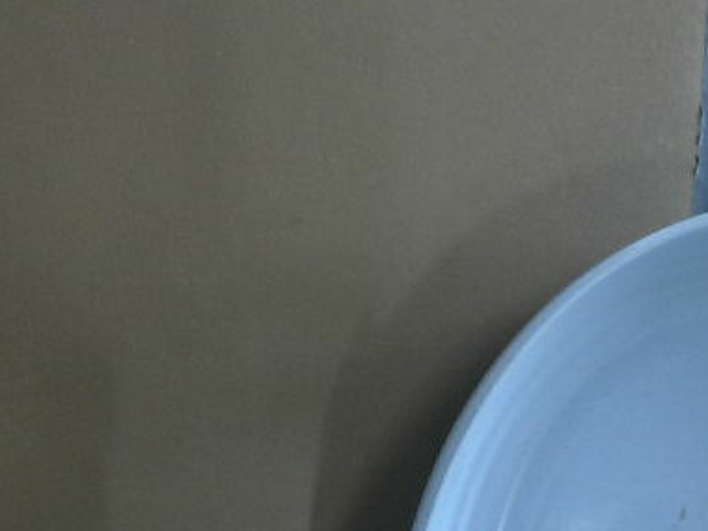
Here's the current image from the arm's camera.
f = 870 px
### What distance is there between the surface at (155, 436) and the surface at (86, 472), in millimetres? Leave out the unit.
15

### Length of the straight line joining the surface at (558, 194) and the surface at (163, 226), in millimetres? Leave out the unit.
97

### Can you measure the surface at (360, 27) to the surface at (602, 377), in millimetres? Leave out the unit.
104

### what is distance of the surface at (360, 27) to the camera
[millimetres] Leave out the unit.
204

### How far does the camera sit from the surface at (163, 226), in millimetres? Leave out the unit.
194

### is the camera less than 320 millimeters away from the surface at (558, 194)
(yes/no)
yes

